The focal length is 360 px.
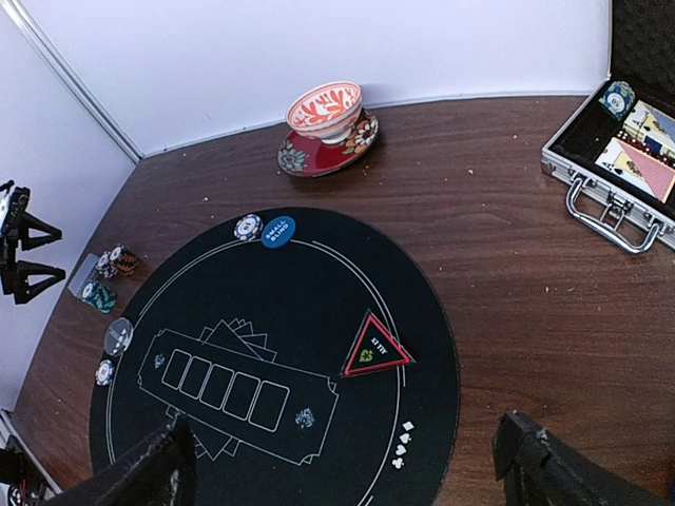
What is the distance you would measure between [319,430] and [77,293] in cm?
54.5

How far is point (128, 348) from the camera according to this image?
43.0 centimetres

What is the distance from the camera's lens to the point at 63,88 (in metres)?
0.617

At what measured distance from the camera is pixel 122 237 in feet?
1.999

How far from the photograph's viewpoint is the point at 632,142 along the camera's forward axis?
31.0cm

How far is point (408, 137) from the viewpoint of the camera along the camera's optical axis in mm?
473

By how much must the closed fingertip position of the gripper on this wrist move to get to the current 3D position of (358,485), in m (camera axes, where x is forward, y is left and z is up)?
(0.157, -0.011, -0.138)

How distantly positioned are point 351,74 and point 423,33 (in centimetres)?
13.9

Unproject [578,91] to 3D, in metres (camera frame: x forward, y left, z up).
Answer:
(0.420, -0.354, 0.239)

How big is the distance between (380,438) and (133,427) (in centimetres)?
30.6

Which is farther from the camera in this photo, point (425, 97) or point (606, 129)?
point (425, 97)

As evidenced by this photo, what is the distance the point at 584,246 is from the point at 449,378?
186 millimetres

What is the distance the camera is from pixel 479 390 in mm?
264

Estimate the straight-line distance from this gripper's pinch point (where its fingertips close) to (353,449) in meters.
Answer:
0.210

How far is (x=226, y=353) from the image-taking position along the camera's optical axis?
37.0 centimetres

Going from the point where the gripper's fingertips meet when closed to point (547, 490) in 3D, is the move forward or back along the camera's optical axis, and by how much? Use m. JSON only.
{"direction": "back", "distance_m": 0.029}

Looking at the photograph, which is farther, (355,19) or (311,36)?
(311,36)

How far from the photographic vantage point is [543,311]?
0.917 ft

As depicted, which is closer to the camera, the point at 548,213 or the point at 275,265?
the point at 548,213

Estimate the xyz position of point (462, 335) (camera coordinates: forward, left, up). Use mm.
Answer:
(297, -105, -75)

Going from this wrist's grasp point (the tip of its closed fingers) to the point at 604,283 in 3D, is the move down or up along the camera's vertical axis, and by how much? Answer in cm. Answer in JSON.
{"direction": "up", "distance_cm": 2.4}

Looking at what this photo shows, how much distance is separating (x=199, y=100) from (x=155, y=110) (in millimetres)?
139

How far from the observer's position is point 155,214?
60.3cm

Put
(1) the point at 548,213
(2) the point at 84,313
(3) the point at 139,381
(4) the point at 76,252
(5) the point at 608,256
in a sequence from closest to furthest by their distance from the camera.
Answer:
1. (5) the point at 608,256
2. (1) the point at 548,213
3. (3) the point at 139,381
4. (2) the point at 84,313
5. (4) the point at 76,252

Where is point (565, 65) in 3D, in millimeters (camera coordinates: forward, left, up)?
(405, -327, 269)

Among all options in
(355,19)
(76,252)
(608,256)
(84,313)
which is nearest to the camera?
(608,256)

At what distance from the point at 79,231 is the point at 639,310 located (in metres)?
1.010
